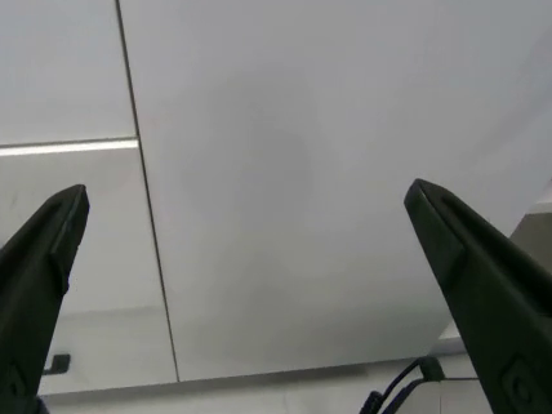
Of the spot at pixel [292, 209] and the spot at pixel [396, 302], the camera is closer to the spot at pixel [292, 209].
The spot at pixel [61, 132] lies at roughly 29.9 cm from the camera.
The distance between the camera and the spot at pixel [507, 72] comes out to 34.8 cm.
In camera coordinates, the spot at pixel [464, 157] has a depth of 40.1 cm.
